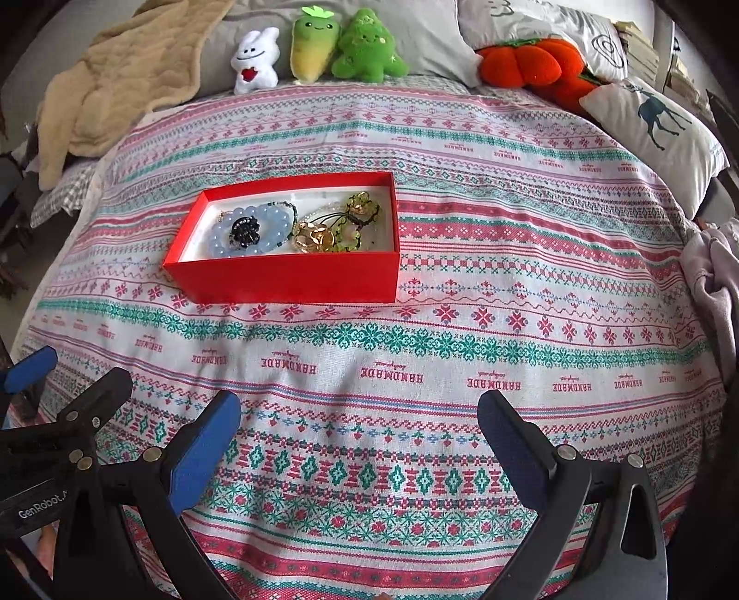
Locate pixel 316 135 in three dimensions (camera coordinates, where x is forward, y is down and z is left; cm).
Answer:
(33.6, -24.3, 6.2)

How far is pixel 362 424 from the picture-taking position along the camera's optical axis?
0.168 meters

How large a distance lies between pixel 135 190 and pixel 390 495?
0.519 metres

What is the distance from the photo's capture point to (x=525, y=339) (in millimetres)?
185

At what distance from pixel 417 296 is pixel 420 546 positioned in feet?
0.578

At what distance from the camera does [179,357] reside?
0.198 meters

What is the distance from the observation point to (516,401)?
16.6 centimetres

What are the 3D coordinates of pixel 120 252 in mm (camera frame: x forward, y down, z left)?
(243, -71, 288)

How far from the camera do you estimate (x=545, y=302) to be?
0.662ft

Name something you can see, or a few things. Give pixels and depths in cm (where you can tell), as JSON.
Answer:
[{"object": "orange pumpkin cushion", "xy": [531, 62]}, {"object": "pale cloth", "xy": [713, 277]}, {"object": "blue bead bracelet", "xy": [272, 219]}, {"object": "deer pillow", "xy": [660, 124]}, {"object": "red box", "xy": [286, 279], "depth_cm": 19.3}, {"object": "beige blanket", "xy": [115, 78]}]

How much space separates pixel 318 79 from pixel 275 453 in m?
0.714

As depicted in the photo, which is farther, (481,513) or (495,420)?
(481,513)

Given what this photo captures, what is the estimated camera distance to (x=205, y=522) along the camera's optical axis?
12.4cm

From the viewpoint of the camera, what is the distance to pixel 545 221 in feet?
0.806

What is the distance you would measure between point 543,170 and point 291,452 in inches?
16.84

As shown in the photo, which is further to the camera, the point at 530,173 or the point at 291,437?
the point at 530,173

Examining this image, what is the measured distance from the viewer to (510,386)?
0.171m

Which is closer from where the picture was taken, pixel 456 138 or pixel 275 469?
pixel 275 469
